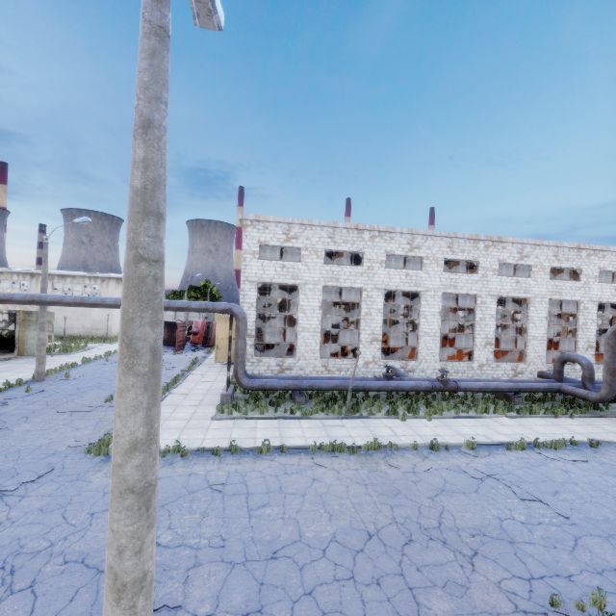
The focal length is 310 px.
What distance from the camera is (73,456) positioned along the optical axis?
33.8ft

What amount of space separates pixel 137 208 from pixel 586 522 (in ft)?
40.6

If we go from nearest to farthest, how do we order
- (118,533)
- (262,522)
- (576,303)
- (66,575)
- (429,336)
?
(118,533), (66,575), (262,522), (429,336), (576,303)

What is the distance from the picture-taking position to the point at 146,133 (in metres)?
2.80

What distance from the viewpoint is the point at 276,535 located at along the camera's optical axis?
7199 mm

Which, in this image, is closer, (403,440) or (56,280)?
(403,440)

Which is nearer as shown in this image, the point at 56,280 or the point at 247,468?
the point at 247,468

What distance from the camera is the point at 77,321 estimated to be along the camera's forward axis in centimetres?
3856

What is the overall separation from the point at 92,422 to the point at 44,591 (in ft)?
29.1

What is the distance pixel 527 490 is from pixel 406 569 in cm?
565

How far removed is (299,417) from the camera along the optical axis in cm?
1466

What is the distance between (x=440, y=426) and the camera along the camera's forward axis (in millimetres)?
14594

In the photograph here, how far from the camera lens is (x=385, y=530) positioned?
7527 mm

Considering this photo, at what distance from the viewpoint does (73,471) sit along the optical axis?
9453 mm

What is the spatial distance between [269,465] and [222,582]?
4.44 metres

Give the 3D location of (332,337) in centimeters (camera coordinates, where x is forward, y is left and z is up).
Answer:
(4034, -321, -385)

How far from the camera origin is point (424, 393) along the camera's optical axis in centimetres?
1881

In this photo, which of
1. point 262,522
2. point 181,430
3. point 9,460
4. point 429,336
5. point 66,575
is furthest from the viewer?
point 429,336

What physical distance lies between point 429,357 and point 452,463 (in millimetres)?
12372

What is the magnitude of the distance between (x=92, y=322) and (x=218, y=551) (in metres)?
41.0

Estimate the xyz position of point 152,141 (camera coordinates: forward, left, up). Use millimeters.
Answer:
(2820, 1423, 1529)

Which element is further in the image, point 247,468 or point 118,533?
point 247,468

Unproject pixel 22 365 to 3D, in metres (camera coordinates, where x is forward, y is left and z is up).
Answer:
(23.09, 21.40, -4.29)
